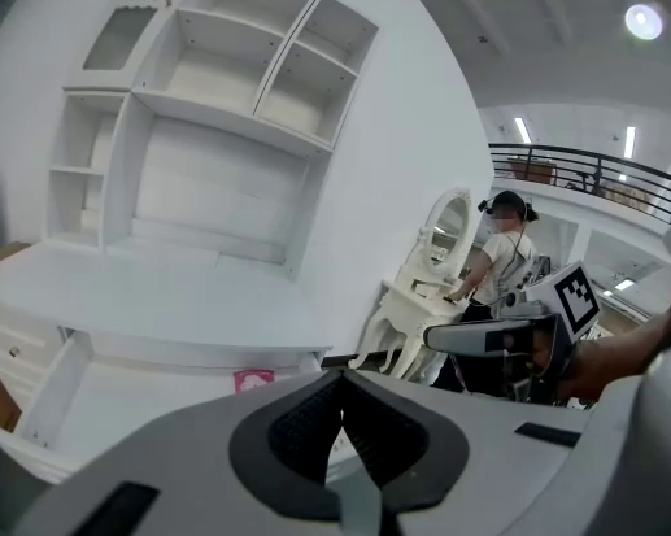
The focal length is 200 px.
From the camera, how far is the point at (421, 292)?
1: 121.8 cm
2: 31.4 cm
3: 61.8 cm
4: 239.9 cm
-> 1
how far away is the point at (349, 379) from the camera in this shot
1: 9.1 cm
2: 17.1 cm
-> 1
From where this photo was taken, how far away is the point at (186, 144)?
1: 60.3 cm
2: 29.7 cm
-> 1
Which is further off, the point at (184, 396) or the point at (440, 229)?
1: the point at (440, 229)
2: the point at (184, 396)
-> 1
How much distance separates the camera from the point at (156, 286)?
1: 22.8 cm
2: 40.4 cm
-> 2
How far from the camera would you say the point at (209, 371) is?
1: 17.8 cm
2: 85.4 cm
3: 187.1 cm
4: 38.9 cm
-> 4
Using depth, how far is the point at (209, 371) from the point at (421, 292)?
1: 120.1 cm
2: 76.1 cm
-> 1
